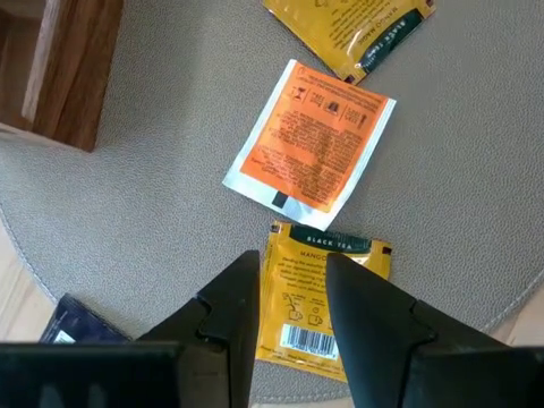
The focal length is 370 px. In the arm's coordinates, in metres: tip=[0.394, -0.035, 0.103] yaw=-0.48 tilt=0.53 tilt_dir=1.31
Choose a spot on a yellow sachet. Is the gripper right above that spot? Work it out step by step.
Yellow sachet: at (311, 312)
Where the gripper would land: (306, 270)
Gap right in the picture ~ 0.002 m
Gap up in the picture ~ -0.023 m
Picture right, in the arm's axes = (cos(yaw), sin(yaw)) = (cos(-0.48), sin(-0.48)) = (0.887, -0.462)
Picture up, in the arm's axes = (-sin(yaw), cos(yaw)) = (0.462, 0.887)
Move = gap right * picture right + gap up * picture up = 0.002 * (0.887, -0.462) + (-0.023) * (0.462, 0.887) = (-0.009, -0.021) m
Target = tip + move = (0.394, -0.035) + (-0.009, -0.021) = (0.385, -0.056) m
Distance to move = sqrt((-0.009)**2 + (-0.021)**2) = 0.023 m
Lined up (within 0.02 m)? 0.023 >= 0.02, so no
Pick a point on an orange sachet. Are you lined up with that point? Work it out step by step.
Orange sachet: at (314, 141)
Where the gripper would land: (306, 270)
Gap right in the picture ~ 0.006 m
Gap up in the picture ~ 0.072 m
Picture right, in the arm's axes = (cos(yaw), sin(yaw)) = (cos(-0.48), sin(-0.48)) = (0.887, -0.462)
Picture up, in the arm's axes = (-sin(yaw), cos(yaw)) = (0.462, 0.887)
Move = gap right * picture right + gap up * picture up = 0.006 * (0.887, -0.462) + 0.072 * (0.462, 0.887) = (0.039, 0.061) m
Target = tip + move = (0.394, -0.035) + (0.039, 0.061) = (0.433, 0.026) m
Distance to move = sqrt(0.039**2 + 0.061**2) = 0.072 m
Lined up (within 0.02 m)? 0.072 >= 0.02, so no
